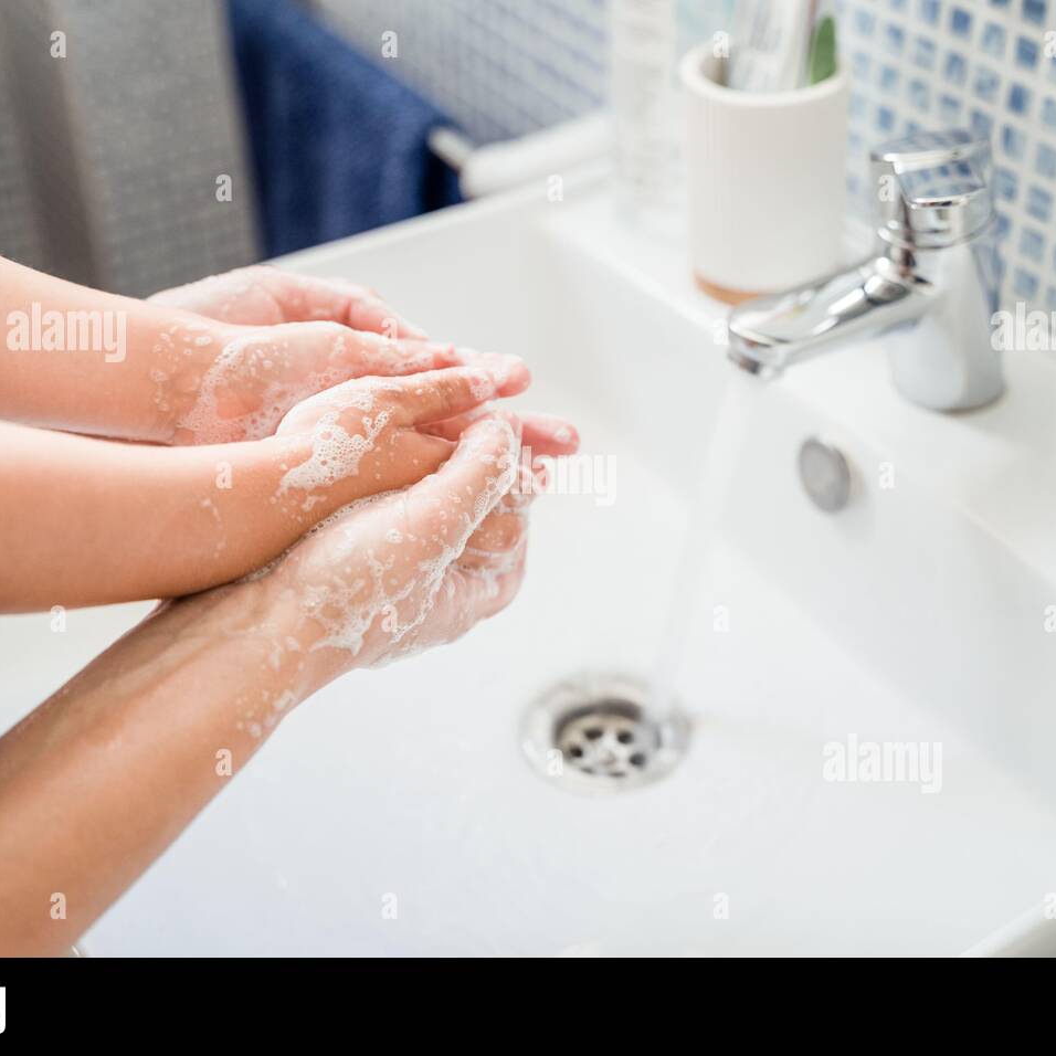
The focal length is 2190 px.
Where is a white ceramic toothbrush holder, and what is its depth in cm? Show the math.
Location: (761, 178)
Edges: (709, 43), (770, 291)
Span in the image = sqrt((770 - 709)^2 + (291 - 43)^2) = 255 px
Physical span ≈ 10.7 cm
Distance = focal length * physical span / span in the image = 2190 * 10.7 / 255 = 91.9 cm
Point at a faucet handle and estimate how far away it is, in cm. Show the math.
Location: (933, 189)
Edges: (876, 211), (991, 164)
Span in the image = sqrt((991 - 876)^2 + (211 - 164)^2) = 124 px
Physical span ≈ 4.7 cm
Distance = focal length * physical span / span in the image = 2190 * 4.7 / 124 = 83.0 cm
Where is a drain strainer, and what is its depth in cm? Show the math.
Location: (601, 735)
Edges: (523, 727), (686, 741)
Span in the image = sqrt((686 - 523)^2 + (741 - 727)^2) = 164 px
Physical span ≈ 6.7 cm
Distance = focal length * physical span / span in the image = 2190 * 6.7 / 164 = 89.5 cm
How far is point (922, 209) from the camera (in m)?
0.828
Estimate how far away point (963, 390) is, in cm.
88.6
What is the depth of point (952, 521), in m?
0.848
